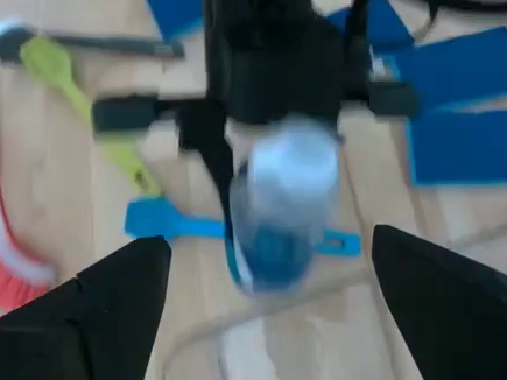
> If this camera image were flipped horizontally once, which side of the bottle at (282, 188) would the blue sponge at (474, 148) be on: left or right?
Left.
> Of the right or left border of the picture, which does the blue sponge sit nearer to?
Right.
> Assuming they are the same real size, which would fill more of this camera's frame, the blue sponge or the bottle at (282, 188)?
The bottle.
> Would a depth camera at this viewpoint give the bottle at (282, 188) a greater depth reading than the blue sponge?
No.
